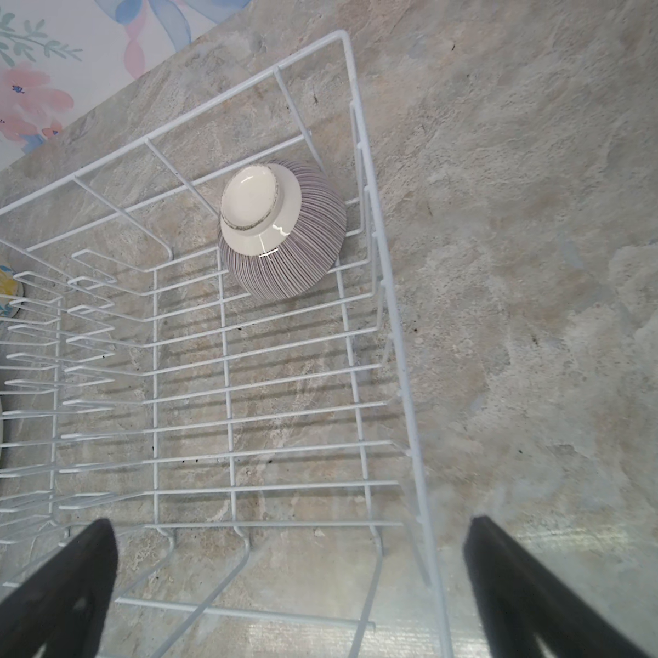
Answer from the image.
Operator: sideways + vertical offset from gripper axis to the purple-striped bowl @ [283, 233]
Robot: left 0.3 cm and up 2.5 cm
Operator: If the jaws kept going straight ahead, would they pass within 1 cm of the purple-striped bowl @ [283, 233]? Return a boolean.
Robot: false
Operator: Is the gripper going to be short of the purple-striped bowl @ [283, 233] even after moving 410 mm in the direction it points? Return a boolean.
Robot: false
